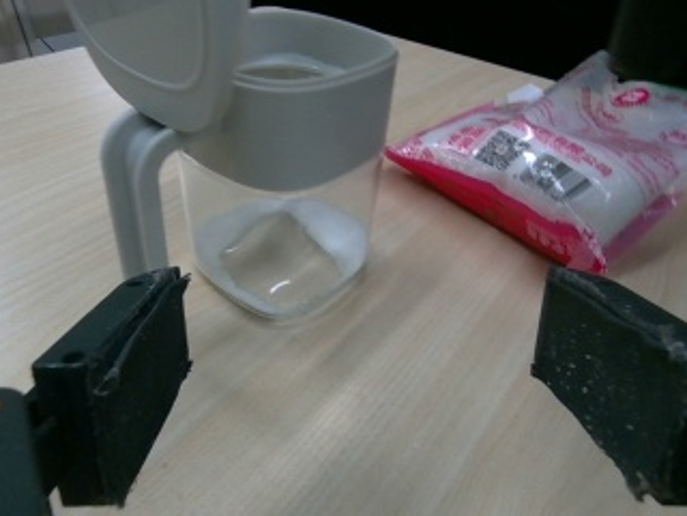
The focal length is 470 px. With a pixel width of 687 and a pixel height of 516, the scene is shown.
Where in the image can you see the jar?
(284,203)

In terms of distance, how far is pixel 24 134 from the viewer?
31.1cm

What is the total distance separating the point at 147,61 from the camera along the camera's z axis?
123 millimetres

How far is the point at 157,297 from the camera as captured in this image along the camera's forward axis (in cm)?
8.1

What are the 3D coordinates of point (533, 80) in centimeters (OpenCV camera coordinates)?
(18.3, -17.1, 45.5)

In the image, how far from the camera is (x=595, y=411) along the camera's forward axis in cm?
8.3

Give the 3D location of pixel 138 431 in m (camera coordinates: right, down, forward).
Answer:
(-0.032, 0.027, 0.071)

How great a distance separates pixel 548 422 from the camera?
0.178 metres

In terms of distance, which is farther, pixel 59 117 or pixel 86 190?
pixel 59 117

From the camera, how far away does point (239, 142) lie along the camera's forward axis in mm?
146

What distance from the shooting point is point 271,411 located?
0.558 feet

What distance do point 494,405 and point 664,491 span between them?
0.376 ft

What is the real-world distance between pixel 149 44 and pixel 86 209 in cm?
16.6

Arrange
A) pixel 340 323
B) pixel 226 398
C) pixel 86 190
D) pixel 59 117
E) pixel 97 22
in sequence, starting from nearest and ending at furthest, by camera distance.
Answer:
pixel 97 22
pixel 226 398
pixel 340 323
pixel 86 190
pixel 59 117

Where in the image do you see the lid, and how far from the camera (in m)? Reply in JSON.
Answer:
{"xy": [159, 54], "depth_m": 0.118}

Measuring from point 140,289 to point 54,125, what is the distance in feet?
1.026

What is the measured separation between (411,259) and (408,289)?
2.3cm

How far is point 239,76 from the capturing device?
0.132m

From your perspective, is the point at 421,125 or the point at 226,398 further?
the point at 421,125
